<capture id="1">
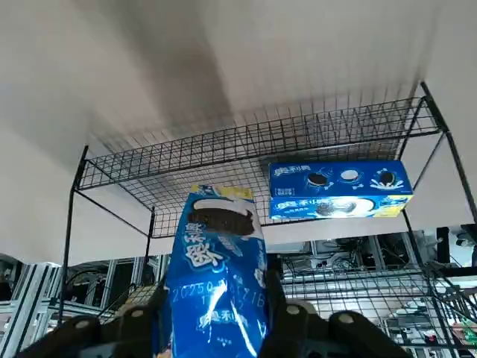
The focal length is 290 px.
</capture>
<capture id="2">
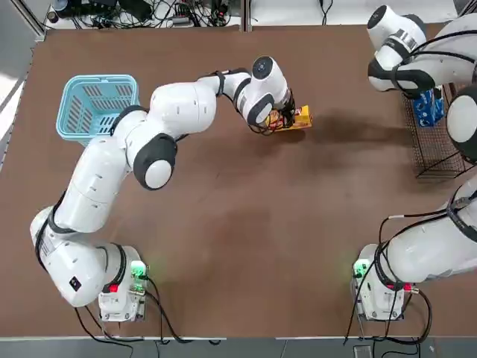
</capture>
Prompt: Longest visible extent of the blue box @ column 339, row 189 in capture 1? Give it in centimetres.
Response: 17.1

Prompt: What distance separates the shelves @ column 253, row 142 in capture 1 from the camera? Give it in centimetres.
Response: 35.6

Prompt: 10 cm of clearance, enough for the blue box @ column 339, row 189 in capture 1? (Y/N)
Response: Y

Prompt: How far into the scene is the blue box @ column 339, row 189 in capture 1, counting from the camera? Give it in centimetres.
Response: 35.4

